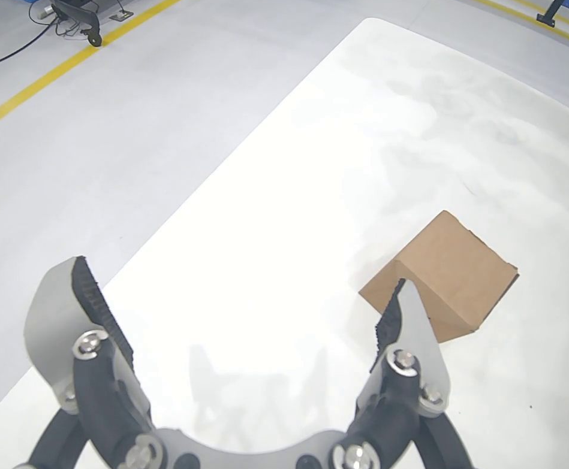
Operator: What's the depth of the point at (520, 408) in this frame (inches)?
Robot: 10.7
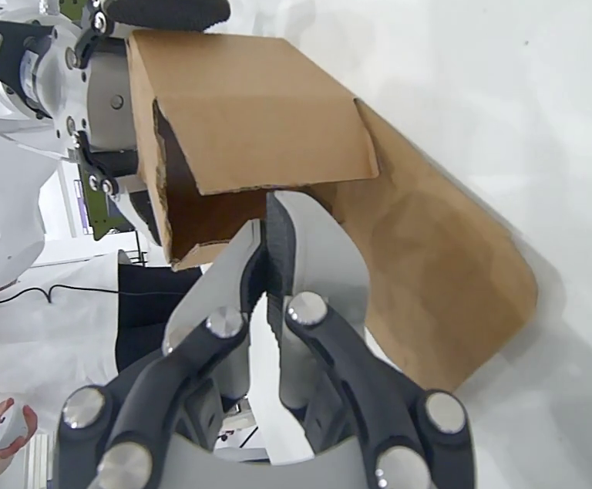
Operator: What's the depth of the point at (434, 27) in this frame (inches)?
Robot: 4.1
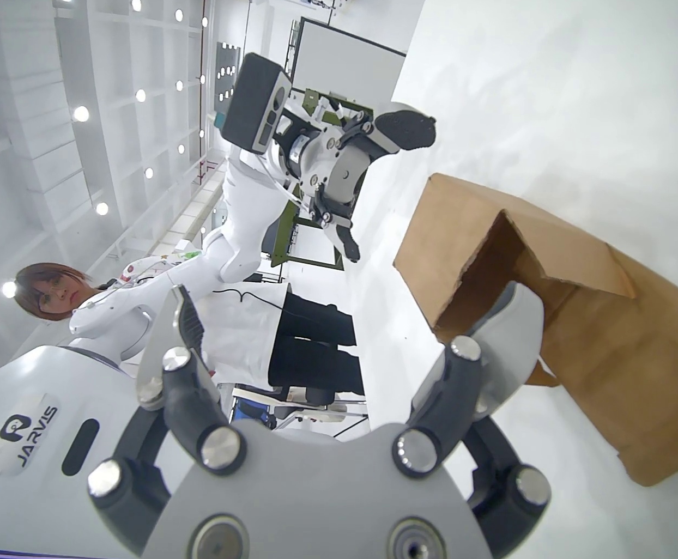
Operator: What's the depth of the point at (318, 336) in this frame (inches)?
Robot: 35.2
